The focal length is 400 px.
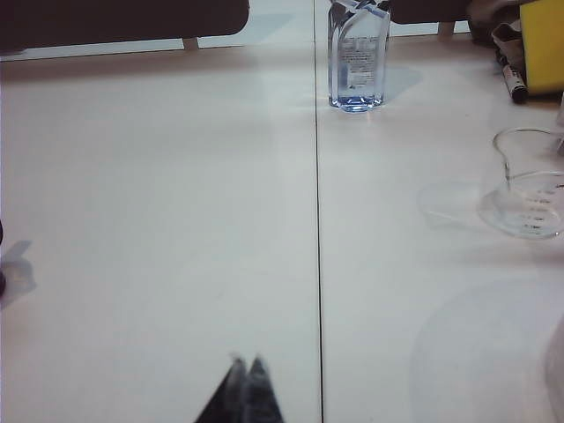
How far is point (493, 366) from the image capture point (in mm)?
206

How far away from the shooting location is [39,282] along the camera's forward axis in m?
0.28

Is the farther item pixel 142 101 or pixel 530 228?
pixel 142 101

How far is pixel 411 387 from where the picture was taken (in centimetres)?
20.1

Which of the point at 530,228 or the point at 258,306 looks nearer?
the point at 258,306

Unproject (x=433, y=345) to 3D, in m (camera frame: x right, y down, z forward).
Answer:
(0.079, 0.073, 0.218)

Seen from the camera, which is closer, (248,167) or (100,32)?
(248,167)

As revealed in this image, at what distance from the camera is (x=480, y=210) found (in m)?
0.30

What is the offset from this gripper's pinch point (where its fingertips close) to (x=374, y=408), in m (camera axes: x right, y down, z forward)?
(0.051, 0.059, 0.099)

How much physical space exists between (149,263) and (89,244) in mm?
57

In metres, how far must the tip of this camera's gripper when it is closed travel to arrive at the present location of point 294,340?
0.14

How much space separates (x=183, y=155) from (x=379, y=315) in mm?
253

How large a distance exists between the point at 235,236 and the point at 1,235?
169mm

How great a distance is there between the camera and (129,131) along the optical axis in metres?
0.45

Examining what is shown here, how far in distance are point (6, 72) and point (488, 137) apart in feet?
2.31

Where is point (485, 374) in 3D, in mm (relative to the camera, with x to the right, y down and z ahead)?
(100, 83, 204)

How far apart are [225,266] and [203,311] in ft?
0.12

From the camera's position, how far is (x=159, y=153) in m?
0.40

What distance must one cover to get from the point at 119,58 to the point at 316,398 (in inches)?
24.71

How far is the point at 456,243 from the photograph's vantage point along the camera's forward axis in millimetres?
276

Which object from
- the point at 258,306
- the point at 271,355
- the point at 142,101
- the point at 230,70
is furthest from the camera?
the point at 230,70

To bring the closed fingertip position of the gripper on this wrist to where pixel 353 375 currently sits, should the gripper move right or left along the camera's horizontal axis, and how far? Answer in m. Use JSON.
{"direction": "right", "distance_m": 0.043}

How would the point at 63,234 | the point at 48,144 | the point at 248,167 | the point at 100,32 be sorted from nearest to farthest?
the point at 63,234 < the point at 248,167 < the point at 48,144 < the point at 100,32

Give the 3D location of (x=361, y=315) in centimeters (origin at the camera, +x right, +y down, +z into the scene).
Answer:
(4.4, 6.2, 23.7)

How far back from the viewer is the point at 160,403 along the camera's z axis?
0.671ft

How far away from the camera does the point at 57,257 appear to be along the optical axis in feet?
0.97

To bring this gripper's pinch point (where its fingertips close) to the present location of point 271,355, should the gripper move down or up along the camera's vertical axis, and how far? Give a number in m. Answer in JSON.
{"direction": "down", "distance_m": 0.043}
